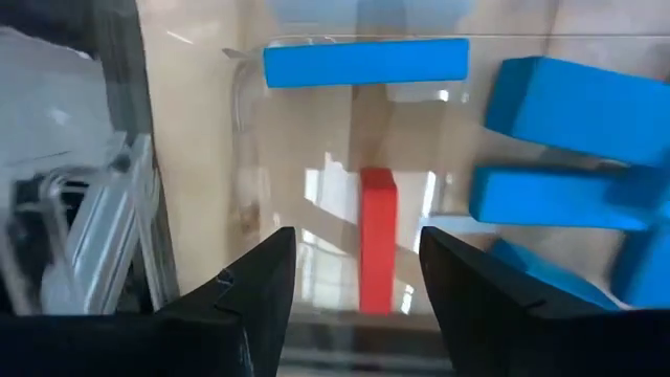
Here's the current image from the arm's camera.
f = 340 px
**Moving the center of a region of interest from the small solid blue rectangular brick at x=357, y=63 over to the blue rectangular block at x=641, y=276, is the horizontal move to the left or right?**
right

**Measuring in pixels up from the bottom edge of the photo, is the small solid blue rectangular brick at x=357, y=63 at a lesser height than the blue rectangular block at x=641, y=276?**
no

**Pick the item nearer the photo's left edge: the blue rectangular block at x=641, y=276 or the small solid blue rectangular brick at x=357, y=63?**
the small solid blue rectangular brick

